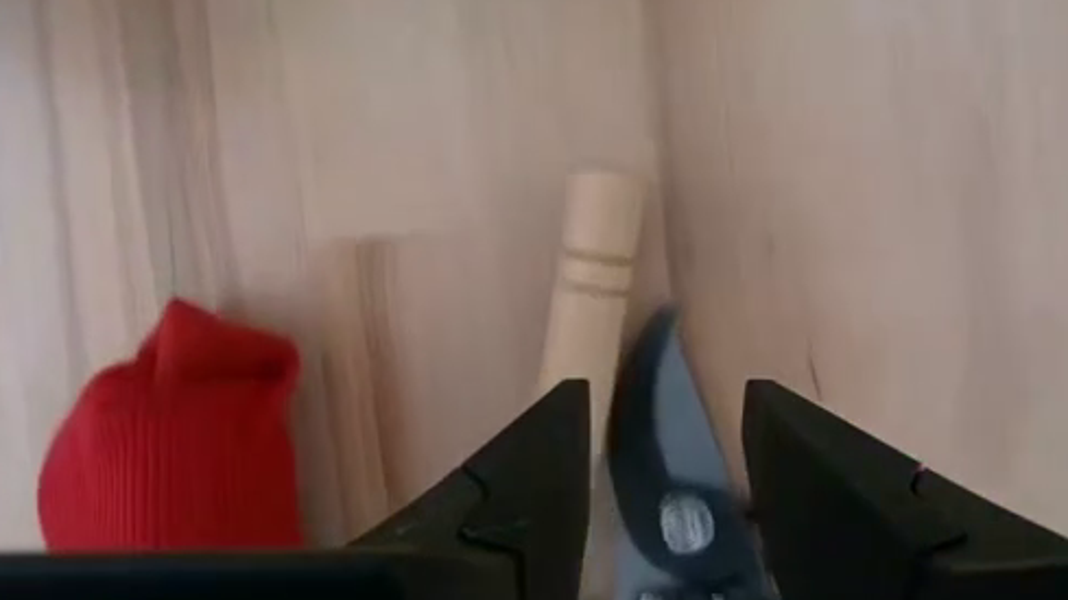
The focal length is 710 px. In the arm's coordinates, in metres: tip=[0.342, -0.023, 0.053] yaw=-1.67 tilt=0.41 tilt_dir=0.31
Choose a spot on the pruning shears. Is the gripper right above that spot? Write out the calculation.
Pruning shears: at (654, 430)
Where the gripper would land: (692, 380)
Error right in the image ≈ -0.009 m
Error up in the image ≈ -0.011 m
Image right, in the arm's axes = (cos(yaw), sin(yaw)) = (cos(-1.67), sin(-1.67)) = (-0.099, -0.995)
Image up, in the arm's axes = (-sin(yaw), cos(yaw)) = (0.995, -0.099)
Move = error right × image right + error up × image up = -0.009 × (-0.099, -0.995) + (-0.011) × (0.995, -0.099) = (-0.010, 0.010) m
Target = tip + move = (0.342, -0.023) + (-0.010, 0.010) = (0.332, -0.013) m
Length of the move = √((-0.010)² + 0.010²) = 0.014 m
Lined up (within 0.02 m)? 0.014 < 0.02, so yes
